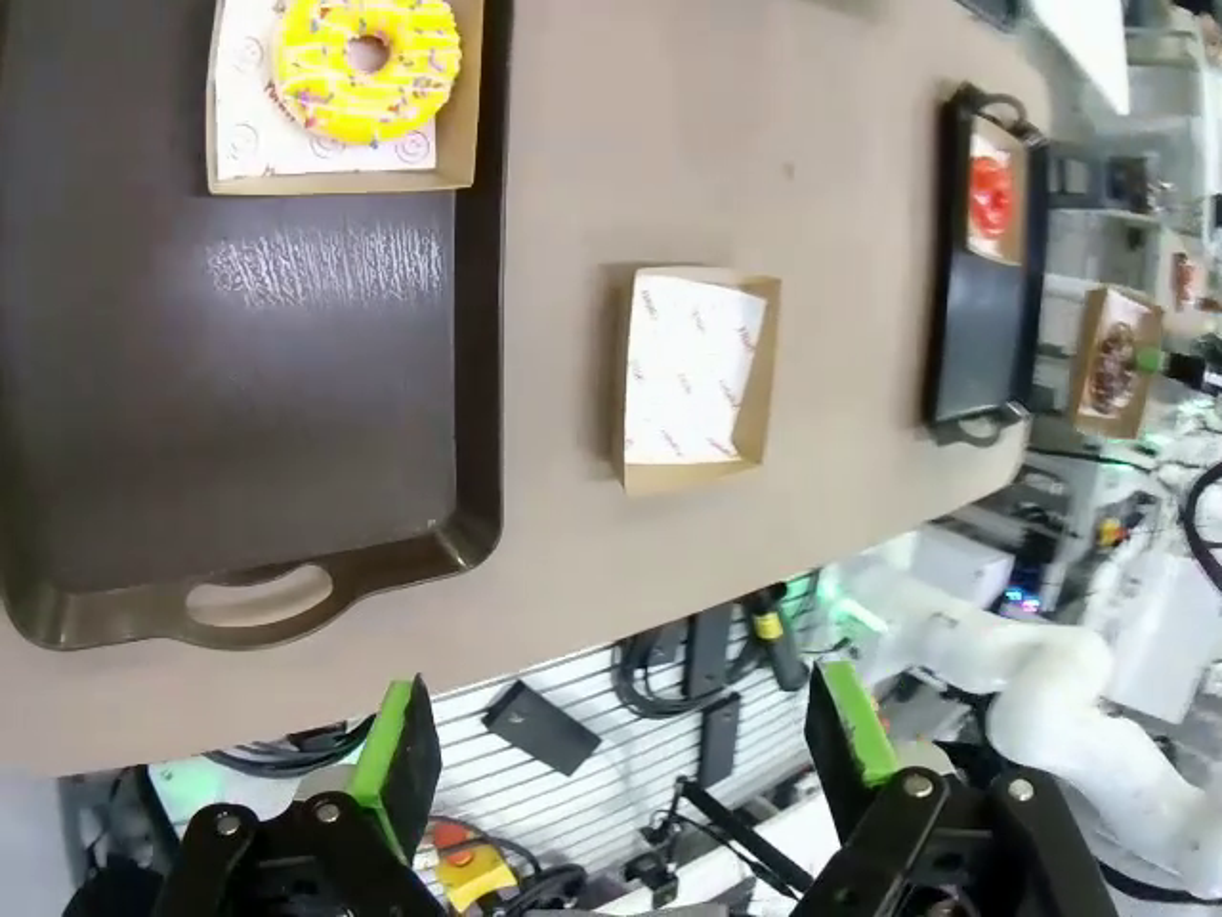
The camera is 14.3 inches above the work surface.
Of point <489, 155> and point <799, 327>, point <799, 327> is lower.
